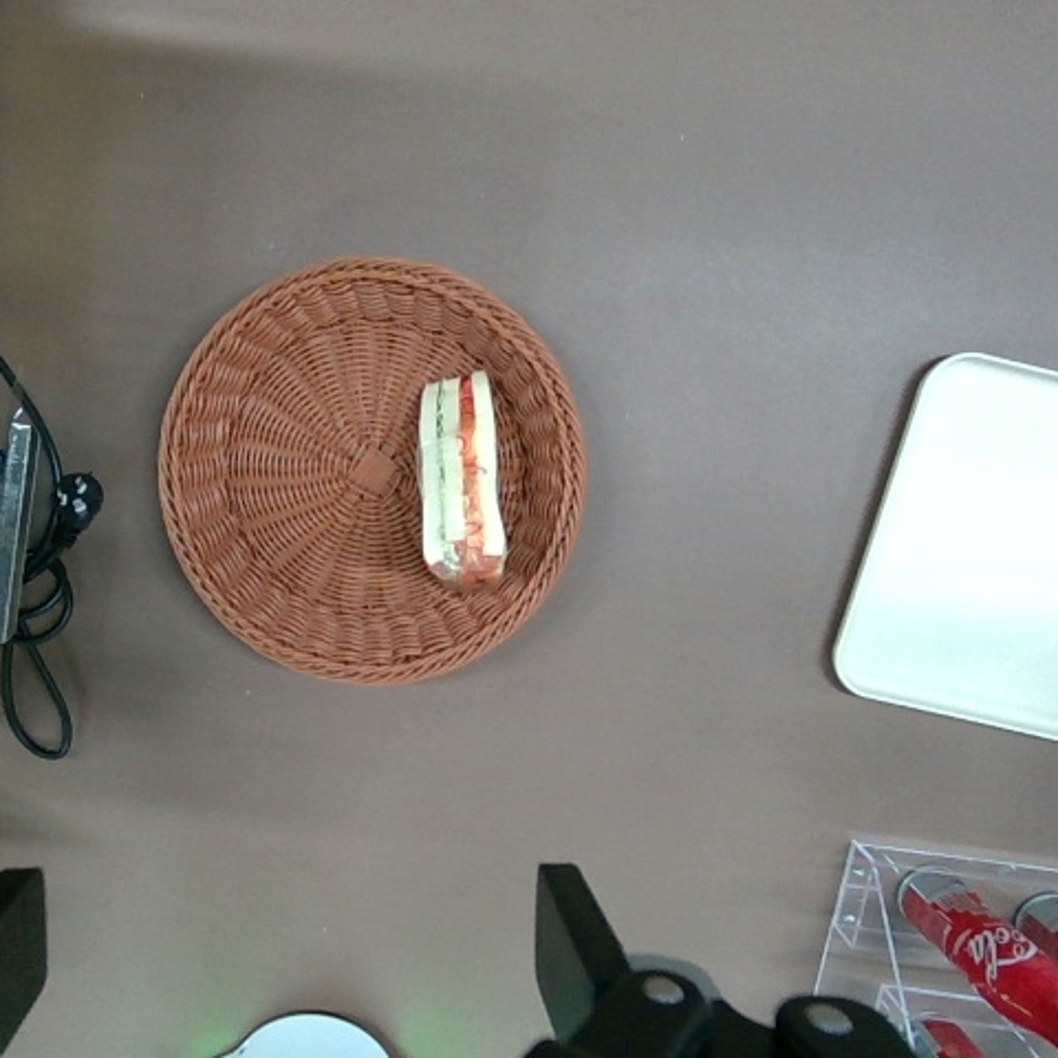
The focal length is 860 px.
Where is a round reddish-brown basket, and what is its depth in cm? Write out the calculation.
Pixel: (289, 494)
Endpoints: (159, 470), (585, 470)
Size in the image = 585 - 159 = 426 px
True size ≈ 29.0 cm
Distance from the camera = focal length * true size / size in the image = 860 * 29.0 / 426 = 58.5 cm
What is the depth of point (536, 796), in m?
0.68
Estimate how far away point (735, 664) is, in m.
0.66
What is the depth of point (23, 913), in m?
0.14
